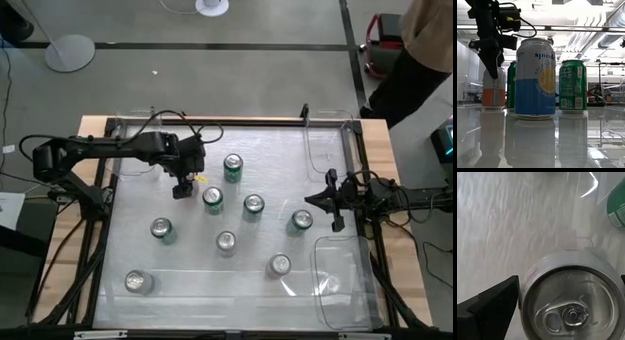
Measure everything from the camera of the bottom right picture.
The camera is separated from point (551, 231) by 19.7 centimeters.
As the crow flies, the silver-topped can at (572, 298) to point (516, 317) is 15.0 centimeters.
Of the silver-topped can at (572, 298) and point (457, 255), the lower depth value goes to the silver-topped can at (572, 298).
The distance from the camera to point (516, 317) is 21.9 centimeters.
